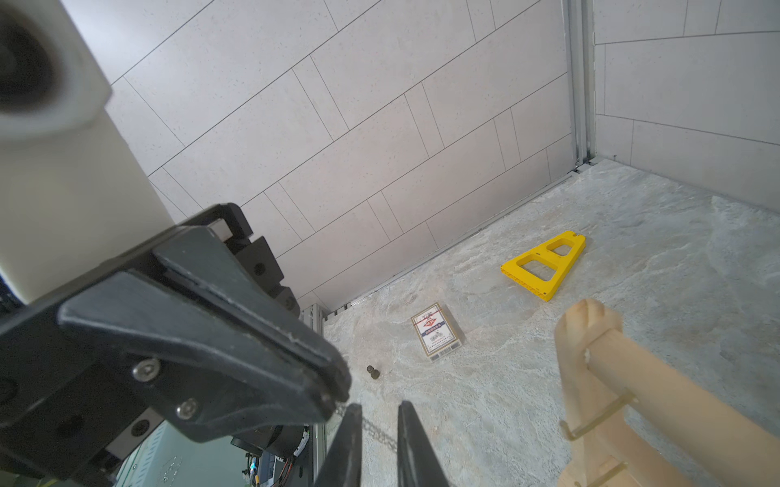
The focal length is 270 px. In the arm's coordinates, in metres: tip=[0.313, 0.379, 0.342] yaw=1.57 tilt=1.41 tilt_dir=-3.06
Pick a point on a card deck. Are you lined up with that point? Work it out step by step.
Card deck: pixel (437, 332)
Where the gripper would land if it went straight down: (379, 414)
Error right in the image ≈ -0.039 m (as if seen from straight overhead; perspective puts the point's pixel right of the landing spot)
Error up in the image ≈ 0.263 m
Image right, in the arm's axes = (cos(yaw), sin(yaw)) = (cos(1.57), sin(1.57)) = (0.001, 1.000)
Image up, in the arm's axes = (-sin(yaw), cos(yaw)) = (-1.000, 0.001)
Move = error right * image right + error up * image up = -0.039 * (0.001, 1.000) + 0.263 * (-1.000, 0.001) = (-0.263, -0.039) m
Target = tip + move = (0.313, 0.379) + (-0.263, -0.039) = (0.050, 0.340) m
Distance to move = sqrt((-0.263)^2 + (-0.039)^2) = 0.266 m
Lined up (within 0.02 m)? 0.266 >= 0.02, so no
